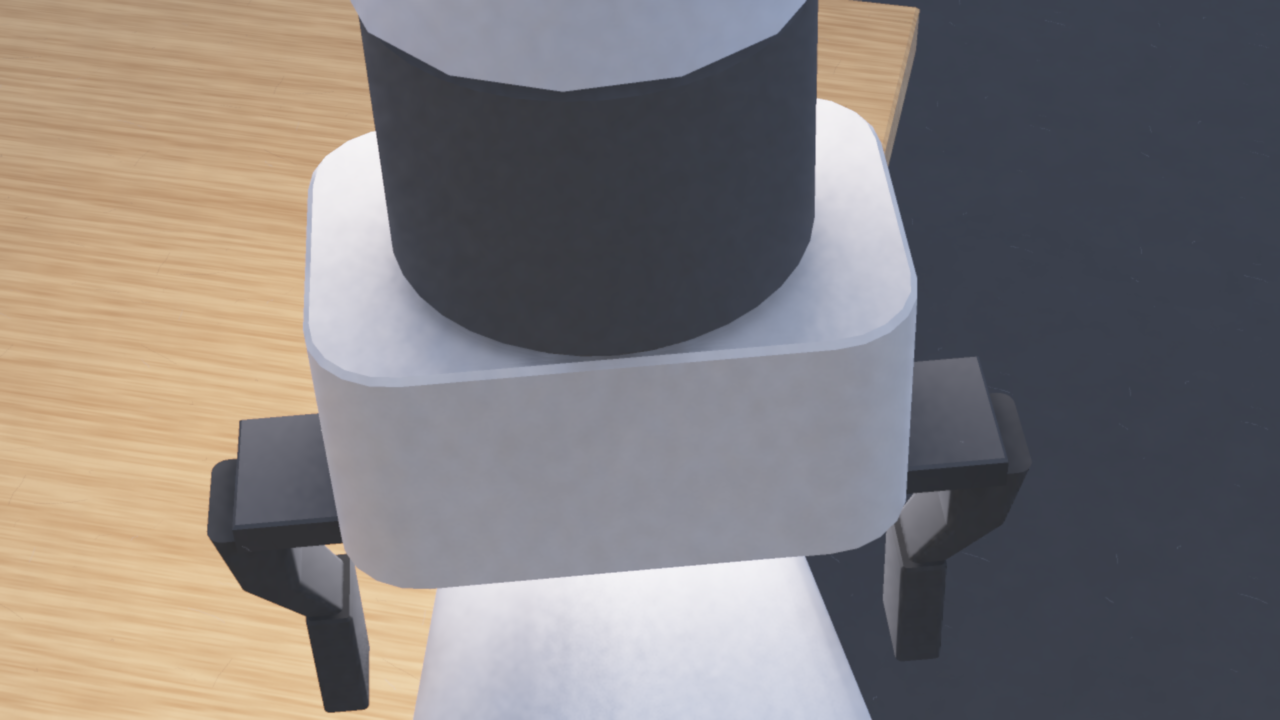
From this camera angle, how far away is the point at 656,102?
27.4cm

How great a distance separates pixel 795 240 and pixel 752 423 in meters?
0.026

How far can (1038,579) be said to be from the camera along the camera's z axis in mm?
2103

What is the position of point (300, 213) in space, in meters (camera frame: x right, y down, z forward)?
(-0.164, -0.071, 1.110)

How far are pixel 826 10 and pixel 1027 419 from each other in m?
1.084

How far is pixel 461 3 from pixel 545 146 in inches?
0.87

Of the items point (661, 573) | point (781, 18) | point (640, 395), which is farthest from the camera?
point (661, 573)

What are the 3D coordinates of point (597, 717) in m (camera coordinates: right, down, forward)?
(-0.006, 0.053, 0.341)

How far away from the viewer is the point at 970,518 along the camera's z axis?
14.17 inches

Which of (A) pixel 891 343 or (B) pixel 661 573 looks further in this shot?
(B) pixel 661 573

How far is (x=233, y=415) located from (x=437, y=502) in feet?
2.257

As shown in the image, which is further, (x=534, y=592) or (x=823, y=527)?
(x=534, y=592)

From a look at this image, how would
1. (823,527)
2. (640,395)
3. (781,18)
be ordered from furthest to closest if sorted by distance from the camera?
(823,527)
(640,395)
(781,18)

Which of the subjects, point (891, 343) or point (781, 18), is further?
point (891, 343)

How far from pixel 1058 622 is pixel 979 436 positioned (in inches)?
69.07

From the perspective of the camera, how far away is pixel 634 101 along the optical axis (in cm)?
27.3

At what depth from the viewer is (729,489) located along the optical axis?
0.321 metres

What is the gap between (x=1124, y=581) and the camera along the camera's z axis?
82.74 inches

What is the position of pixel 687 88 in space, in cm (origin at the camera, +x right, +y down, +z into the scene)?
(0.6, -3.2, 27.5)

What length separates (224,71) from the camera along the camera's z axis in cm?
121.3

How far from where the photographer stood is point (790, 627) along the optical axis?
14.55 inches

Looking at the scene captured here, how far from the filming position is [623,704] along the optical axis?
1.125ft

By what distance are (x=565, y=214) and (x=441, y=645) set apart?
0.391ft
